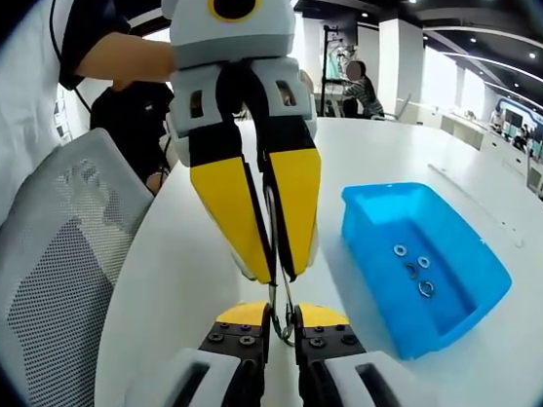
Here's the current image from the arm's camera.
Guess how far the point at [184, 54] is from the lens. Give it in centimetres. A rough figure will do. 9 centimetres or so.
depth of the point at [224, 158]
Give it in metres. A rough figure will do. Somewhere near 0.08 metres.
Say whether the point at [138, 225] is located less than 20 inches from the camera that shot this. yes
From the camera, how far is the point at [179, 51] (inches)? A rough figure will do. I'd estimate 4 inches.
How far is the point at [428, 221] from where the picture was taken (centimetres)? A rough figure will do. It's roughly 19 centimetres from the lens.
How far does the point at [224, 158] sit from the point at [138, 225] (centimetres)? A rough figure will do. About 27 centimetres apart.
